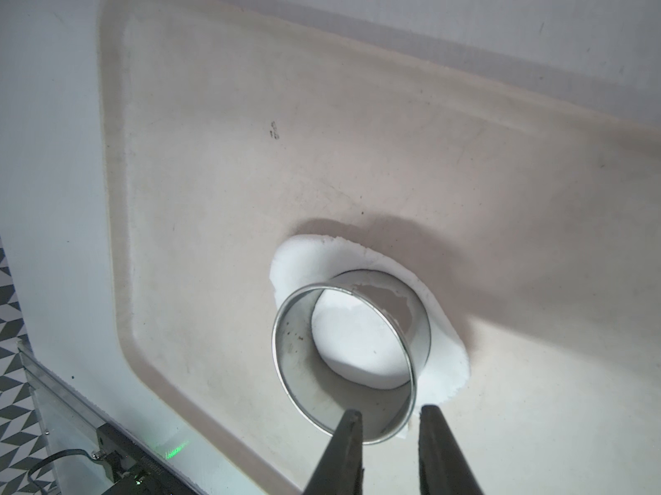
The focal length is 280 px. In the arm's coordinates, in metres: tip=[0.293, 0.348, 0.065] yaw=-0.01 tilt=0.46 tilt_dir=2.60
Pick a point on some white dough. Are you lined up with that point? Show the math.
White dough: at (360, 349)
Spot straight below the gripper: (403, 365)
Error right in the picture ≈ -0.027 m
Error up in the picture ≈ -0.006 m, ignoring height (the point only appears above the landing spot because of the viewpoint)
Picture right, in the arm's axes = (cos(yaw), sin(yaw)) = (cos(-0.01), sin(-0.01)) = (1.000, -0.010)
Picture up, in the arm's axes = (-sin(yaw), cos(yaw)) = (0.010, 1.000)
Move = error right × picture right + error up × picture up = -0.027 × (1.000, -0.010) + (-0.006) × (0.010, 1.000) = (-0.027, -0.006) m
Goal = tip + move = (0.293, 0.348) + (-0.027, -0.006) = (0.266, 0.342) m
Length of the move = √((-0.027)² + (-0.006)²) = 0.028 m
Lined up (within 0.02 m)? 0.028 ≥ 0.02, so no
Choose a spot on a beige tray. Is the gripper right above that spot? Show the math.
Beige tray: at (570, 225)
Spot straight below the gripper: (403, 365)
Error right in the picture ≈ 0.054 m
Error up in the picture ≈ 0.059 m
Picture right, in the arm's axes = (cos(yaw), sin(yaw)) = (cos(-0.01), sin(-0.01)) = (1.000, -0.010)
Picture up, in the arm's axes = (-sin(yaw), cos(yaw)) = (0.010, 1.000)
Move = error right × picture right + error up × picture up = 0.054 × (1.000, -0.010) + 0.059 × (0.010, 1.000) = (0.055, 0.058) m
Goal = tip + move = (0.293, 0.348) + (0.055, 0.058) = (0.348, 0.406) m
Length of the move = √(0.055² + 0.058²) = 0.080 m
Lined up (within 0.02 m)? 0.080 ≥ 0.02, so no
